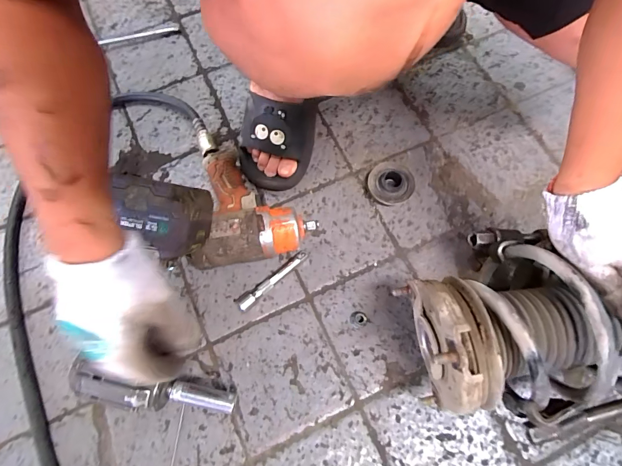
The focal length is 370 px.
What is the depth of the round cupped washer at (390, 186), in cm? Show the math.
Edges: (366, 183), (415, 183)
True span: about 7.7 cm
Span in the image = 415 - 366 = 49 px
Depth = focal length * true span / span in the image = 370 * 7.7 / 49 = 58.1 cm
